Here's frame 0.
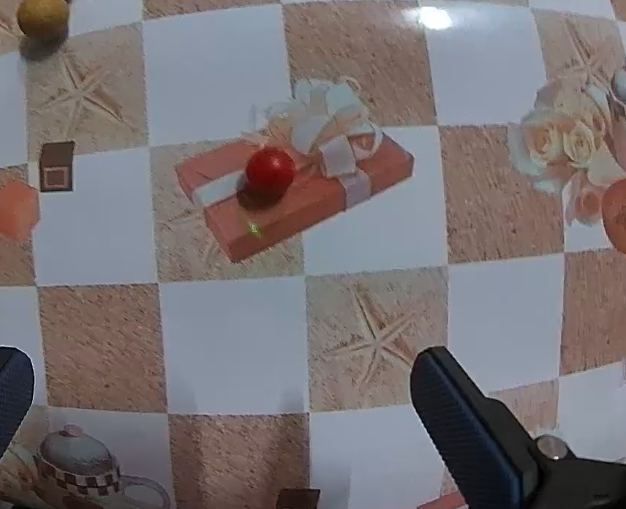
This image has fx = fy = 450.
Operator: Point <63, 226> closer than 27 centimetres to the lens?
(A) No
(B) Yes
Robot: (B)
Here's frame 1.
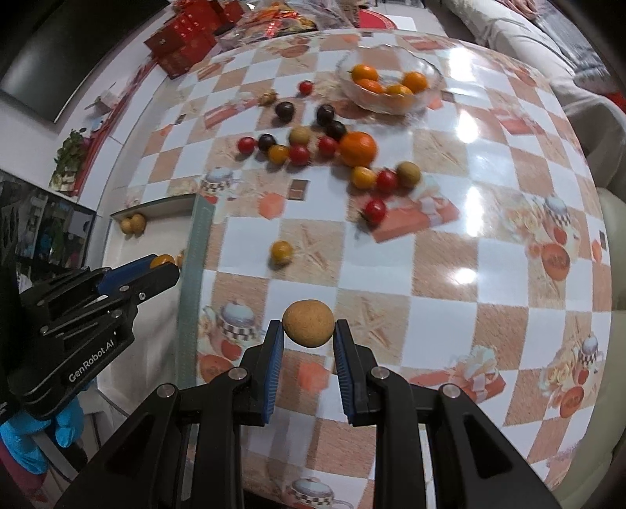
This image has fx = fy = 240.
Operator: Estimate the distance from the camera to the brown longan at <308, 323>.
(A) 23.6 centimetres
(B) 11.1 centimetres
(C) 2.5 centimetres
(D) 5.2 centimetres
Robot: (B)
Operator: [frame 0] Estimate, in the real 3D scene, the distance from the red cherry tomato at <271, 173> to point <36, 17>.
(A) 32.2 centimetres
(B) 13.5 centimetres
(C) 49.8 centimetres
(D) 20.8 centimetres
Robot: (B)
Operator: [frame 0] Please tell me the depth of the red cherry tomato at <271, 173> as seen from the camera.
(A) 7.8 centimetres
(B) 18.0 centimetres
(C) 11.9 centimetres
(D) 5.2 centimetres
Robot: (B)
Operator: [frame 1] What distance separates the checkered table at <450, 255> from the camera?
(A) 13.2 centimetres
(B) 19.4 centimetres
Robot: (B)
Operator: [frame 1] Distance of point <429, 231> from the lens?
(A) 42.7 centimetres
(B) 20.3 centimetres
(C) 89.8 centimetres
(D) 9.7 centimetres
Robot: (B)
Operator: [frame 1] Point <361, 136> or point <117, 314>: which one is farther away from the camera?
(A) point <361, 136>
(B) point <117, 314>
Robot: (A)
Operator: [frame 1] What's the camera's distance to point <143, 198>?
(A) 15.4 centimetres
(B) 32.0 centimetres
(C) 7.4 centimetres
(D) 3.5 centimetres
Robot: (B)
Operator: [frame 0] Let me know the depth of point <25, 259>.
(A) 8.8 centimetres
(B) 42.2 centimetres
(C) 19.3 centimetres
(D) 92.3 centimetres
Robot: (C)
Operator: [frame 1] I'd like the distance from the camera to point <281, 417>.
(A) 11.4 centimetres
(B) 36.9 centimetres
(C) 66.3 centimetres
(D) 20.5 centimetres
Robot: (D)
